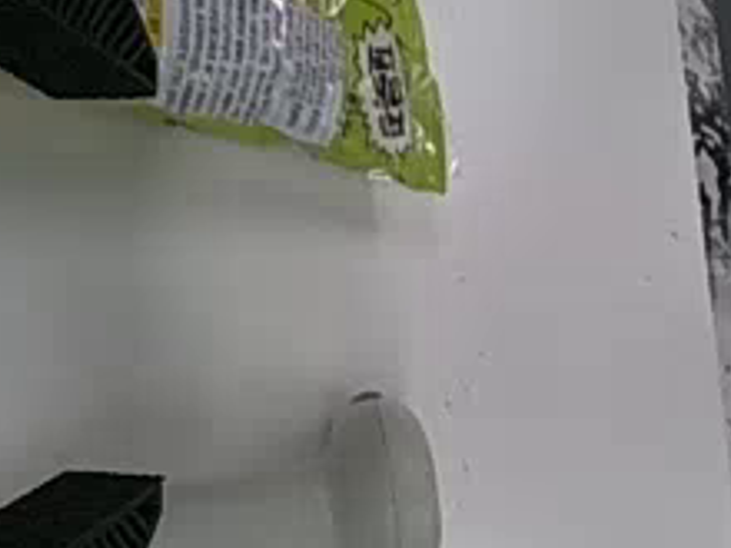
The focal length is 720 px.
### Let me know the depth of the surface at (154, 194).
280 mm.

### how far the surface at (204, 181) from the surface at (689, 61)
1978 mm.

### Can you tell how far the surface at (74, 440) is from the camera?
248 mm.

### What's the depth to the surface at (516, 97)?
398 mm.

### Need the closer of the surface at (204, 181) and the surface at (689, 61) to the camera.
The surface at (204, 181).

